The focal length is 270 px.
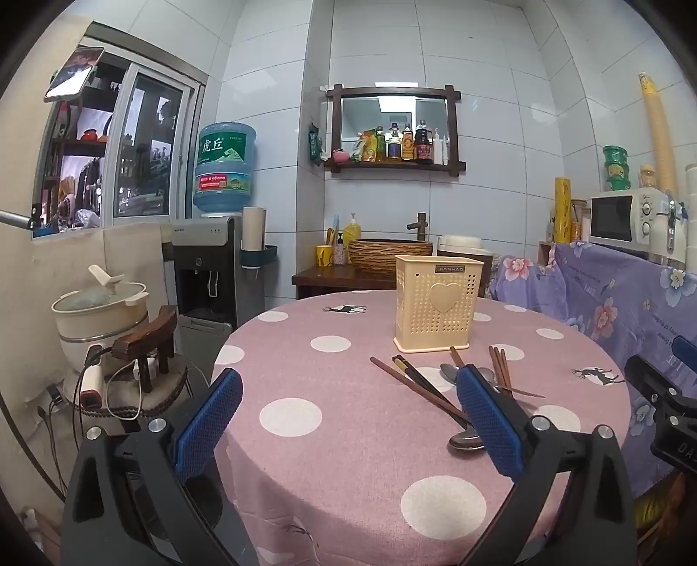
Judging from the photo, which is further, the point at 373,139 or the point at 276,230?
the point at 373,139

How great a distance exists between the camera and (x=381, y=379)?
348 millimetres

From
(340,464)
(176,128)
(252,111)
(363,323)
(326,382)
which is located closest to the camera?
(340,464)

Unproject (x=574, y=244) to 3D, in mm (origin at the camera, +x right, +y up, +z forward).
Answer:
(1037, 220, 887)

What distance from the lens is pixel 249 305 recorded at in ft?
3.54

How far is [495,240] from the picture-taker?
4.310 feet

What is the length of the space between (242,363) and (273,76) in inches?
52.20

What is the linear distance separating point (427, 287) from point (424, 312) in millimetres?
42

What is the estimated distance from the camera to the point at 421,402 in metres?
0.29

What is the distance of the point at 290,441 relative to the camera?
0.742 feet

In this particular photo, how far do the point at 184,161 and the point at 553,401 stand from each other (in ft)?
4.84

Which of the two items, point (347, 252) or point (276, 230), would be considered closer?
point (276, 230)

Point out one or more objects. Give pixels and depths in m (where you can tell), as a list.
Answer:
- water dispenser [209,270]
- pot [100,305]
- wooden stool [148,344]: 0.400 m

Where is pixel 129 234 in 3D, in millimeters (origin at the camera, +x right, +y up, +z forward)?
(-820, 213, 730)

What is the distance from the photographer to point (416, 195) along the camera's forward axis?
53.18 inches

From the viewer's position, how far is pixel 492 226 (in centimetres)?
130.0

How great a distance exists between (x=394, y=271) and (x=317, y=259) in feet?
1.52

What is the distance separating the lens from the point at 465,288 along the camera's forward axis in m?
0.41
